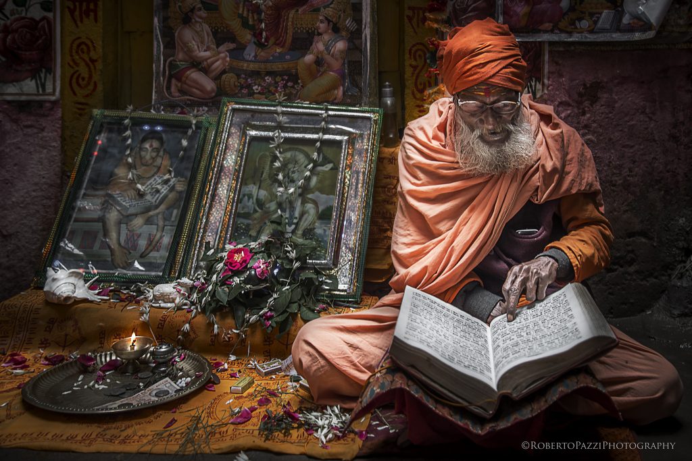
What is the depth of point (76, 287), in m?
3.40
